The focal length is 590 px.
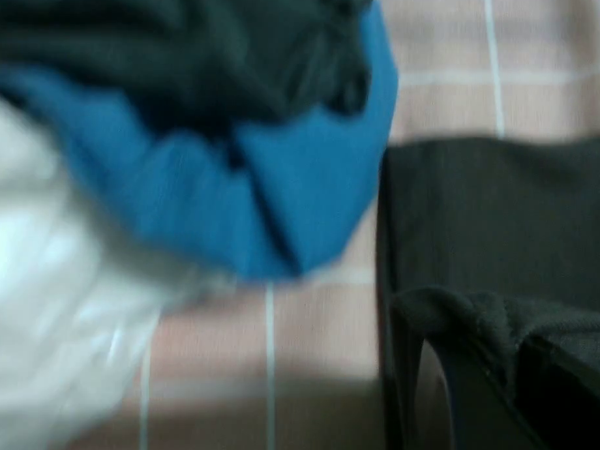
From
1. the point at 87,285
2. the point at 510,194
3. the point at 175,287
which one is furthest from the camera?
the point at 510,194

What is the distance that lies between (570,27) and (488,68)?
0.123 feet

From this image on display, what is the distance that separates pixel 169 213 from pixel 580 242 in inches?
6.28

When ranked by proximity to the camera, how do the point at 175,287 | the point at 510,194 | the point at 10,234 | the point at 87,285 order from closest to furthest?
1. the point at 10,234
2. the point at 87,285
3. the point at 175,287
4. the point at 510,194

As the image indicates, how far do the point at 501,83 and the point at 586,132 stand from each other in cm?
3.8

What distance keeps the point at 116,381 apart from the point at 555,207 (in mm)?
177

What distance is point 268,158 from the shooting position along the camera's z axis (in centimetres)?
16.5

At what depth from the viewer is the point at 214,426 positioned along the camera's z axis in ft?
0.70

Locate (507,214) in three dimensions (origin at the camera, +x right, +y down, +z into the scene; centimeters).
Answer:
(7.9, -0.4, 23.1)

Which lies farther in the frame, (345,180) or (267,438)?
(267,438)

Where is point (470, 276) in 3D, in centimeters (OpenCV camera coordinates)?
(6.3, 1.9, 22.5)

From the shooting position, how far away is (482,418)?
9.0 centimetres

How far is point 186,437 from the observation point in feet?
0.69

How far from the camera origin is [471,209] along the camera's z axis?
0.759 ft

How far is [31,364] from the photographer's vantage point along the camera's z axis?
0.18 m

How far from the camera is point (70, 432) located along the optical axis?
20.8 cm

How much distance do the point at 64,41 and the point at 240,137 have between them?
51mm

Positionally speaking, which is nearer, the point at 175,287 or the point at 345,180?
the point at 345,180

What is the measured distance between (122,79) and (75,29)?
17 mm

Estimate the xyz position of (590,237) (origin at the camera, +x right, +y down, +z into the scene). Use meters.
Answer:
(0.109, 0.005, 0.232)

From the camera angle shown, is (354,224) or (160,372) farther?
(160,372)

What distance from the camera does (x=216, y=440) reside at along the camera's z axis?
0.21 metres

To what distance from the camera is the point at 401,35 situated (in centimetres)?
24.7
